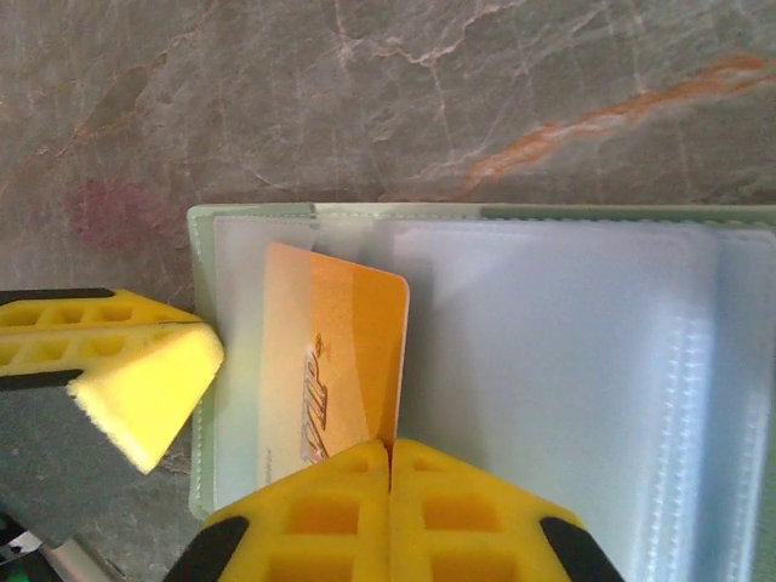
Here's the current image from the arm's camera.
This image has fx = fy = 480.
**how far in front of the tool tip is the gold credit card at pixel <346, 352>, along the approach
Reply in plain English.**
Along the gripper's pointing direction, the gold credit card at pixel <346, 352> lies ahead of the fingertips by 0.020 m.

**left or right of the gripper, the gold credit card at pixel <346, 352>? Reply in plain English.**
Relative to my fingers, the gold credit card at pixel <346, 352> is on my left.

